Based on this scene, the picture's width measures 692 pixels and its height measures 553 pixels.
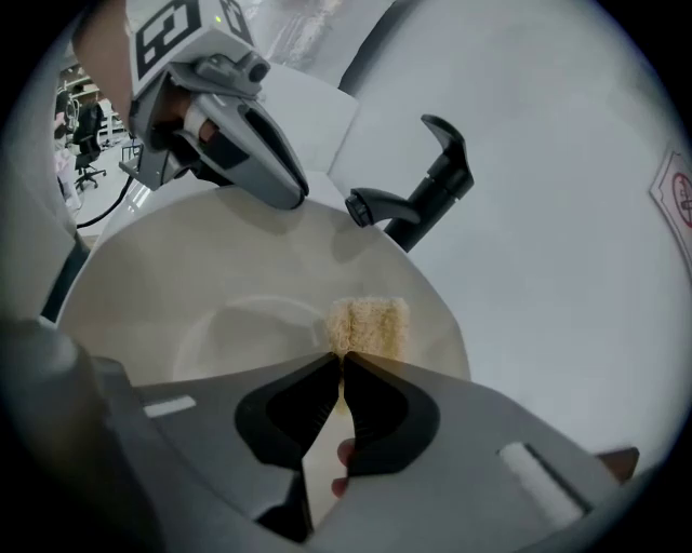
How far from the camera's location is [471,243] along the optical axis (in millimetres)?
191

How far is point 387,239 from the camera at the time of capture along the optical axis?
0.145 metres

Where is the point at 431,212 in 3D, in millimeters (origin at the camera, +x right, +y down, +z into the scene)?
(85, -60, 143)

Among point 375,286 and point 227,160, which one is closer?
point 227,160

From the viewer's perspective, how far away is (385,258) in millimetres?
151

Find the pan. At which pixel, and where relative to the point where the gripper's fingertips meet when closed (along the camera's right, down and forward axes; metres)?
(205, 291), offset (-0.122, -0.037, 0.019)

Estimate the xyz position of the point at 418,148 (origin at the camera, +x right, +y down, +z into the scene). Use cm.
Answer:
(13.3, -22.4, 23.4)

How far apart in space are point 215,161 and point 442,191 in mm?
180

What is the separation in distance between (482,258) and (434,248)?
7.5 cm

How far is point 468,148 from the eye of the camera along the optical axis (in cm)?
17.1

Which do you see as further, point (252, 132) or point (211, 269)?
point (211, 269)

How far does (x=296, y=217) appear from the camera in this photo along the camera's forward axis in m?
0.140

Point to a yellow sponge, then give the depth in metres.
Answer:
(369, 322), 0.116 metres

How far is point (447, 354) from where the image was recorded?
118 millimetres

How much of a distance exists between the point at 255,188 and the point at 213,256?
0.257 ft

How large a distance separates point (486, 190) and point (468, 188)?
9.8 cm

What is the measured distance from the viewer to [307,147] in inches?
14.64

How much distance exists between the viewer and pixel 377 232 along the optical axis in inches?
5.79

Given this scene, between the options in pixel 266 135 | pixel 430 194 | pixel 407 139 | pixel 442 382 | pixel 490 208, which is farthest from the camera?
pixel 407 139

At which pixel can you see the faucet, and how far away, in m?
[427, 184], 0.132 m
